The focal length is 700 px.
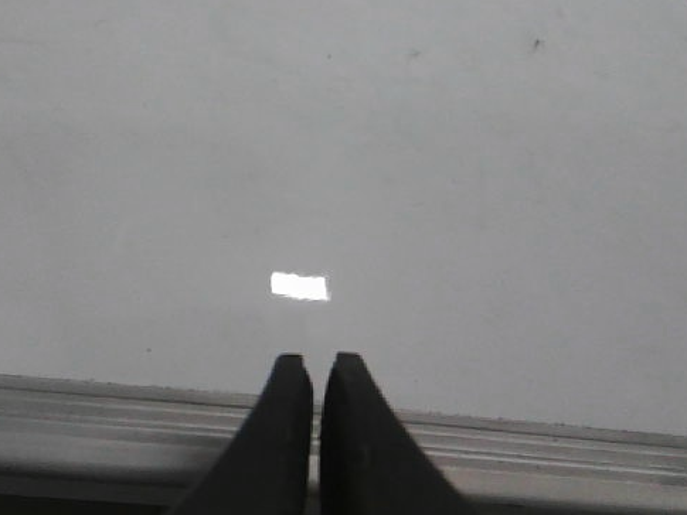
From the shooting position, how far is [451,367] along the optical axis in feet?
0.574

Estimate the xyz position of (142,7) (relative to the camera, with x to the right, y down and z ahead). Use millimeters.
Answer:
(-47, -59, 160)

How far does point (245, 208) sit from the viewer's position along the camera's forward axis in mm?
165

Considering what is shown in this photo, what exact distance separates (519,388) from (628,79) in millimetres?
83

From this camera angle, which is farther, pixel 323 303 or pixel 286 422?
pixel 323 303

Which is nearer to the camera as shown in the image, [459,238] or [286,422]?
[286,422]

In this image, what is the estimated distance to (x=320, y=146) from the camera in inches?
6.59

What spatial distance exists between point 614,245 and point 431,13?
7.4 cm

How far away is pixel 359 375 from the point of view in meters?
0.104

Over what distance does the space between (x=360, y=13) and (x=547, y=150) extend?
0.190ft

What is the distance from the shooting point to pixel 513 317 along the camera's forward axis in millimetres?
177

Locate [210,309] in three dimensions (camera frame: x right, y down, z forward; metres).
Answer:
(-0.032, 0.012, 0.166)

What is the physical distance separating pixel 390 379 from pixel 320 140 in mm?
61

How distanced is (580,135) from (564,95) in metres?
0.011

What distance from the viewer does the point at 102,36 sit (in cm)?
15.9

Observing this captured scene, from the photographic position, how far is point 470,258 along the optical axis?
0.572 ft

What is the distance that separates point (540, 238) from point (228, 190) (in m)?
0.078

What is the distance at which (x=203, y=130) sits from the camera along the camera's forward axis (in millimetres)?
163

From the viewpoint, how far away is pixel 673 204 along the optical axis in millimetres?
181

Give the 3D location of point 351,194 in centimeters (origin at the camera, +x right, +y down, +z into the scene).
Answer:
(0.2, -1.5, 16.9)
